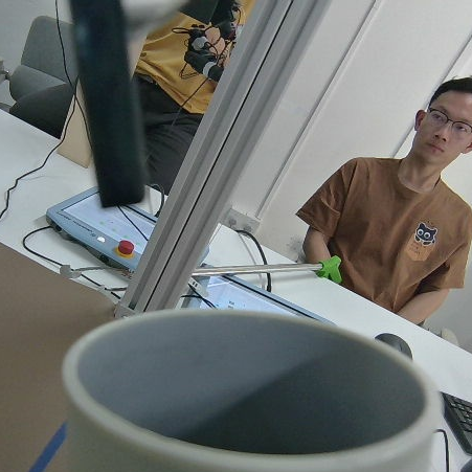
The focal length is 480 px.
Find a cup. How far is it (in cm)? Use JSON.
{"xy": [197, 405], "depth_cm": 15.0}
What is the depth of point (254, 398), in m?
0.151
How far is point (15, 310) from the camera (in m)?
0.550
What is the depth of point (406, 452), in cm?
9.0
